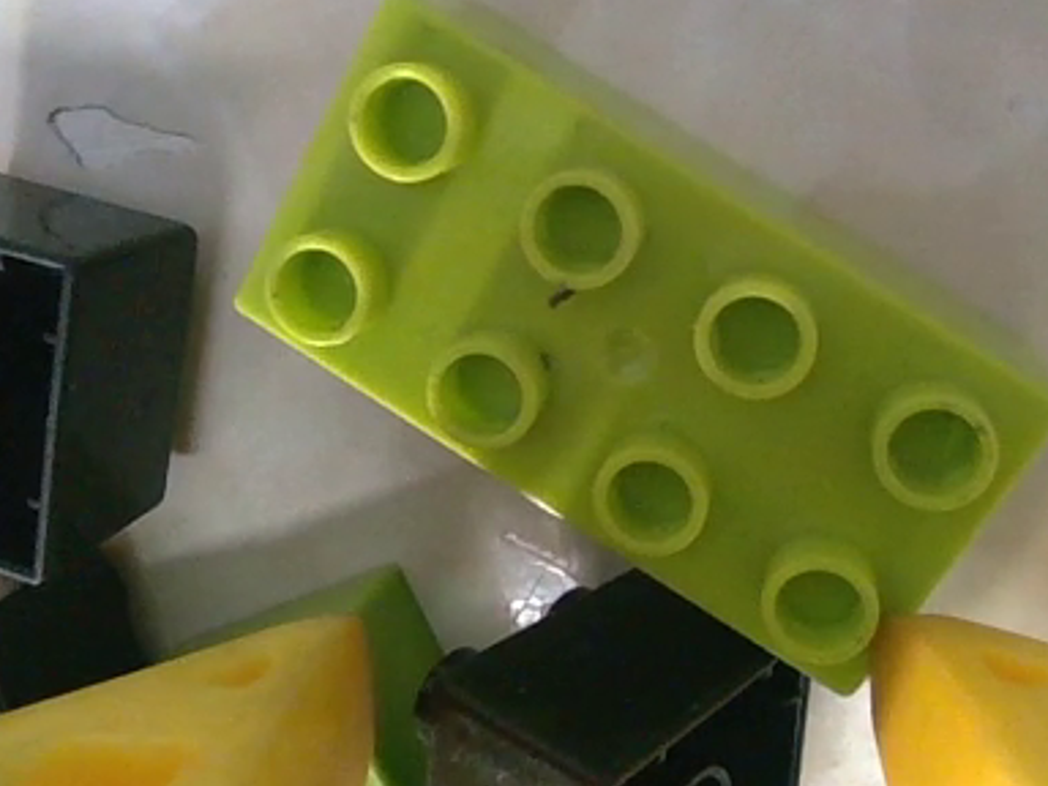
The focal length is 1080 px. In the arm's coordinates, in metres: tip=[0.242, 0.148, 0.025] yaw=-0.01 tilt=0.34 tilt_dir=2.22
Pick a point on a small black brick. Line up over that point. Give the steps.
Small black brick: at (612, 757)
Where the gripper would land: (632, 668)
Error right in the picture ≈ 0.001 m
Error up in the picture ≈ 0.000 m
Picture right, in the arm's axes = (cos(yaw), sin(yaw)) = (cos(-0.01), sin(-0.01)) = (1.000, -0.010)
Picture up, in the arm's axes = (-sin(yaw), cos(yaw)) = (0.010, 1.000)
Move = error right * picture right + error up * picture up = 0.001 * (1.000, -0.010) + 0.000 * (0.010, 1.000) = (0.001, 0.000) m
Goal = tip + move = (0.242, 0.148) + (0.001, 0.000) = (0.243, 0.148) m
Length of the move = sqrt(0.001^2 + 0.000^2) = 0.001 m
Already lined up (within 0.02 m)? 0.001 < 0.02, so yes
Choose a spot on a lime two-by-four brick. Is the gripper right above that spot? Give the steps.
Lime two-by-four brick: at (653, 334)
Where the gripper would land: (632, 668)
Error right in the picture ≈ 0.002 m
Error up in the picture ≈ 0.030 m
Picture right, in the arm's axes = (cos(yaw), sin(yaw)) = (cos(-0.01), sin(-0.01)) = (1.000, -0.010)
Picture up, in the arm's axes = (-sin(yaw), cos(yaw)) = (0.010, 1.000)
Move = error right * picture right + error up * picture up = 0.002 * (1.000, -0.010) + 0.030 * (0.010, 1.000) = (0.002, 0.030) m
Goal = tip + move = (0.242, 0.148) + (0.002, 0.030) = (0.244, 0.178) m
Length of the move = sqrt(0.002^2 + 0.030^2) = 0.030 m
Lined up (within 0.02 m)? 0.030 >= 0.02, so no
